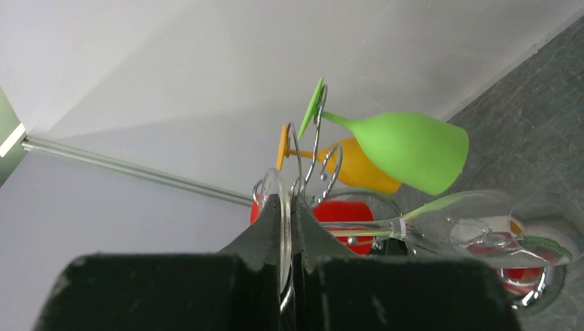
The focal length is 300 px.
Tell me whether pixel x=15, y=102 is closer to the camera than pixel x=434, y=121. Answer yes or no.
no
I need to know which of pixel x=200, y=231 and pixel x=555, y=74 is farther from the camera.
pixel x=200, y=231
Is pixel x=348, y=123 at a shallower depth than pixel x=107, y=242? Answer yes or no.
yes
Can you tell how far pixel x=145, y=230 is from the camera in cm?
87.2
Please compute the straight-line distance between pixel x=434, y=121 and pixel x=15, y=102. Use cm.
95.9
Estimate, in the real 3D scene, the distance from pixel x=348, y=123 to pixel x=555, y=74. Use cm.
33.4
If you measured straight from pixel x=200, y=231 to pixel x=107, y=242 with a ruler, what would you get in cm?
25.0
